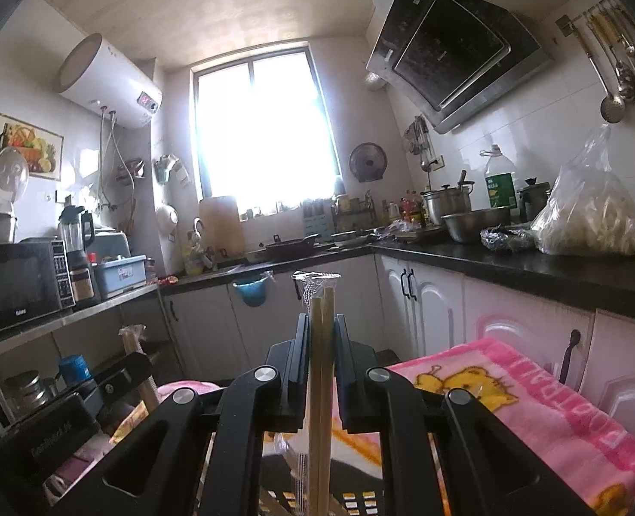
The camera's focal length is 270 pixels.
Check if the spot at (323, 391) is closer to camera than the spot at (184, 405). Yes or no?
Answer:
no
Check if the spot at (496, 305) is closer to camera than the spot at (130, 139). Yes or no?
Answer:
yes
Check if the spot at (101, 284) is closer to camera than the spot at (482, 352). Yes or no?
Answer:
no
